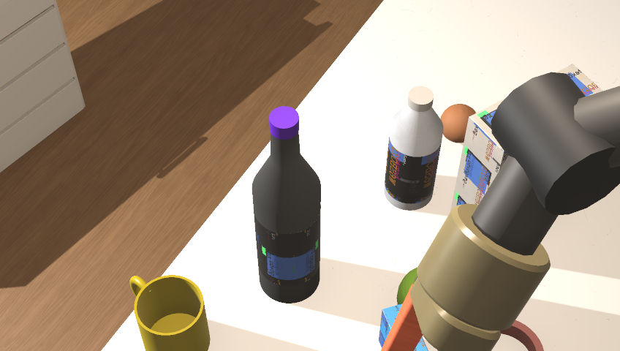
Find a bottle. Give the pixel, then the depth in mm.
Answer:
[287,215], 1019 mm

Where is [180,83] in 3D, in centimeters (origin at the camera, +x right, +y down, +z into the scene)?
(-35.2, -25.1, 258.8)

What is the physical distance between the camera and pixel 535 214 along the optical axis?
585mm

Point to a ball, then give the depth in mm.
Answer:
(456, 121), 1284 mm

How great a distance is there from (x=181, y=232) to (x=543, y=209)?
176.2 cm

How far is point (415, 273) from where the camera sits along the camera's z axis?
1112 mm

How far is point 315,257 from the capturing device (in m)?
1.115

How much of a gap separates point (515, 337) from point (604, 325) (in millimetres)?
112

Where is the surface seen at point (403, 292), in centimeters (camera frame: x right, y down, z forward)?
(11.0, 13.6, 110.7)

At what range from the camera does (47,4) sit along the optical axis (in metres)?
2.214

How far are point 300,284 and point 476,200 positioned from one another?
236 millimetres

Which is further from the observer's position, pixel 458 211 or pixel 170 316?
pixel 170 316

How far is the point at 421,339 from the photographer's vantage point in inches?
41.34

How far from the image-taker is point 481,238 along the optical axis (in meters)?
0.593

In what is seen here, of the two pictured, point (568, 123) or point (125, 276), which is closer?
point (568, 123)

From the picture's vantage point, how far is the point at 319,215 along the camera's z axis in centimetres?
106.9

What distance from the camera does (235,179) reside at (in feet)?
7.819

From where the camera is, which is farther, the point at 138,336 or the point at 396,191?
the point at 396,191

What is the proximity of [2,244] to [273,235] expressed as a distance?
1.397 metres
